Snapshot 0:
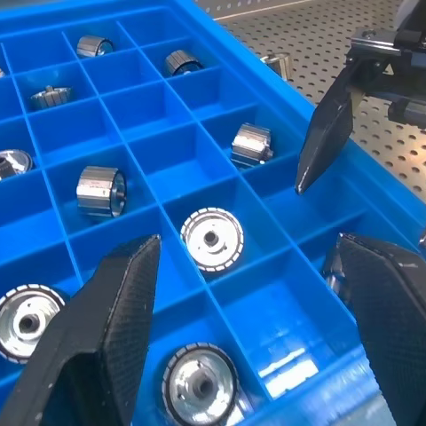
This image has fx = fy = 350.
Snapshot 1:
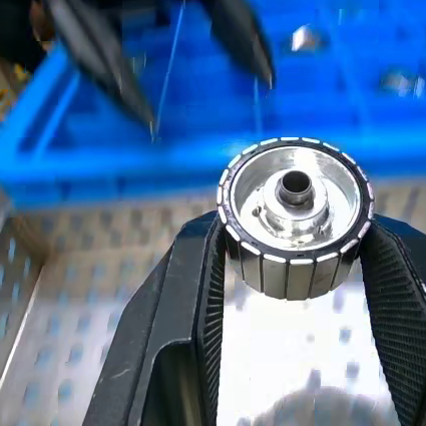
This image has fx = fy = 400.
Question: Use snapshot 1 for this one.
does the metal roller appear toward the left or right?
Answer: Right

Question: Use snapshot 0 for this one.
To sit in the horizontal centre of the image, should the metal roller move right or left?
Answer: Right

